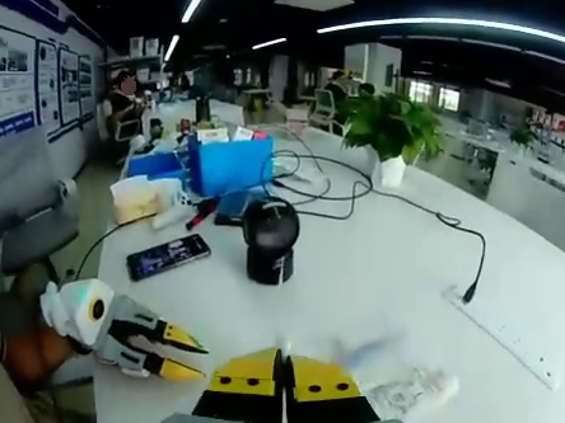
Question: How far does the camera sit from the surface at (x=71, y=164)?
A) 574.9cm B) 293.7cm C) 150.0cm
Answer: B

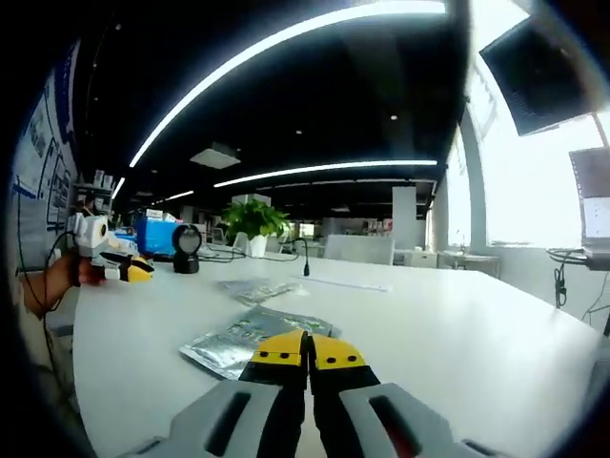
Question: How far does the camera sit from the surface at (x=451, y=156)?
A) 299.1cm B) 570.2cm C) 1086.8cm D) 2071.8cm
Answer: A

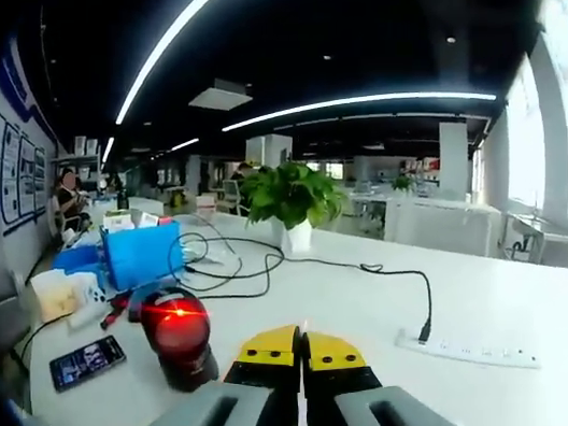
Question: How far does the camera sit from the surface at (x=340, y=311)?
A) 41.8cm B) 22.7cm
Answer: A

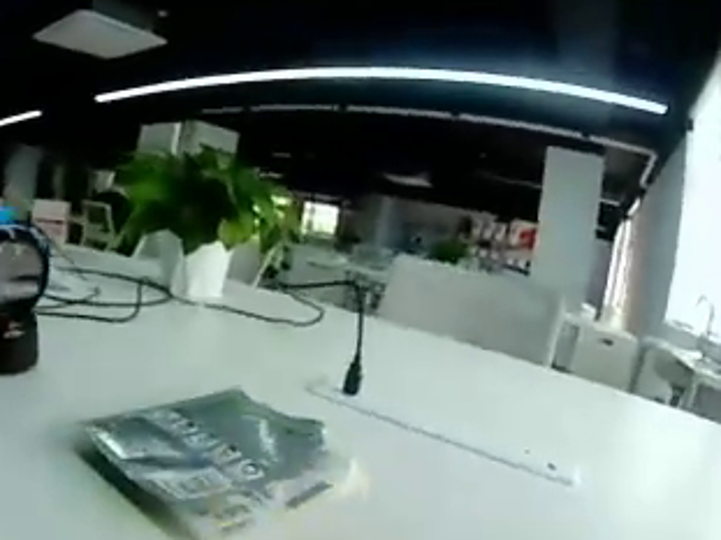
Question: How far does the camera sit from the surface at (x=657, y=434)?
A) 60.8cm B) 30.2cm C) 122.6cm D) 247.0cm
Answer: A

